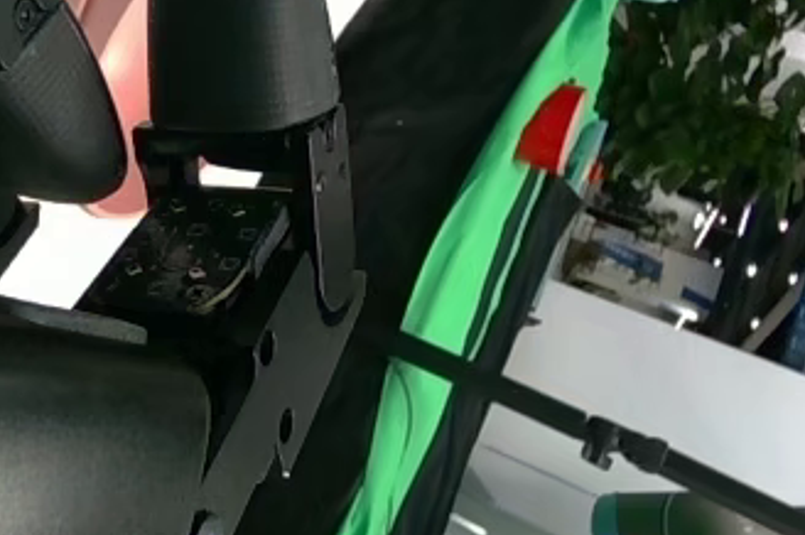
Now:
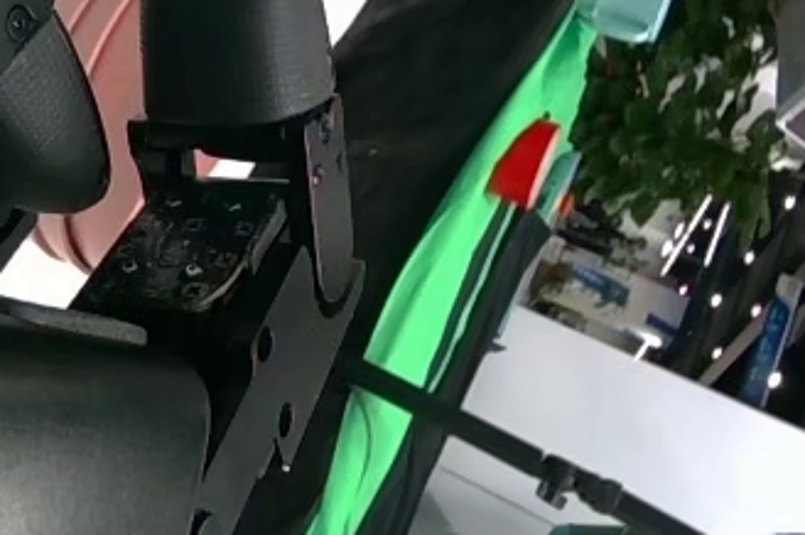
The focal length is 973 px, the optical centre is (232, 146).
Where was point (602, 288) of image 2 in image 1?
[635, 264]
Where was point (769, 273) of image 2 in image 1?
[804, 240]
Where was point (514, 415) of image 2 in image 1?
[554, 382]
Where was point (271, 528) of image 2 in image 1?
[316, 504]
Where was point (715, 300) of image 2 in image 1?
[750, 270]
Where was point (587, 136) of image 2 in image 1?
[613, 108]
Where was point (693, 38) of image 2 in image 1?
[715, 4]
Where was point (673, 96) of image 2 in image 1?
[698, 65]
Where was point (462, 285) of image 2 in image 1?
[495, 256]
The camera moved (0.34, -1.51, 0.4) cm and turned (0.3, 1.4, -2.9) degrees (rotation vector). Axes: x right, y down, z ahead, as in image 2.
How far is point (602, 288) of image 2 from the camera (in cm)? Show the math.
Same point in image 1: (635, 264)
Lens distortion: small
Without the rotation = (635, 264) rotated by (-0.3, -1.4, 2.9) degrees = (601, 287)
Disparity in x = 601 - 602 = -1 px, too small to triangulate
Depth by eye ~ 435.1 cm
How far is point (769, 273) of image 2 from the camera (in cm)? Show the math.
Same point in image 1: (804, 240)
Lens distortion: small
Without the rotation = (804, 240) rotated by (-0.3, -1.4, 2.9) degrees = (767, 272)
Disparity in x = 767 - 769 = -2 px, too small to triangulate
Depth by eye ~ 433.2 cm
